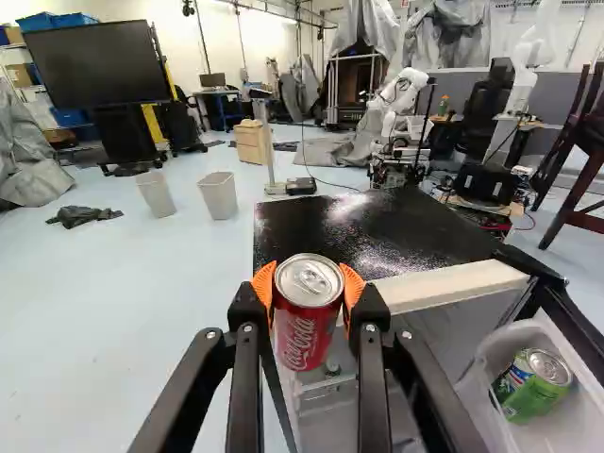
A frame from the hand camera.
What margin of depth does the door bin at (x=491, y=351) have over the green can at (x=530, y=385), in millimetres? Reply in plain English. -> It's 76 millimetres deeper.
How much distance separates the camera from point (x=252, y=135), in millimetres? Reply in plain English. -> That's 3237 millimetres.
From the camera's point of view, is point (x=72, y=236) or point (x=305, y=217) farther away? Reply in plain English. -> Point (x=72, y=236), by depth.
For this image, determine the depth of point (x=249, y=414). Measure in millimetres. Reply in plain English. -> Roughly 86 millimetres from the viewpoint.
